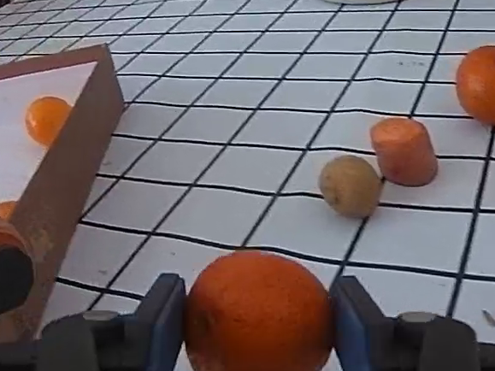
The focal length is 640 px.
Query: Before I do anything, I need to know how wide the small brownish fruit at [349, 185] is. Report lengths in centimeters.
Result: 2.8 centimeters
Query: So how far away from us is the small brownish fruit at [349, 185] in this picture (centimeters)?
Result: 26.6 centimeters
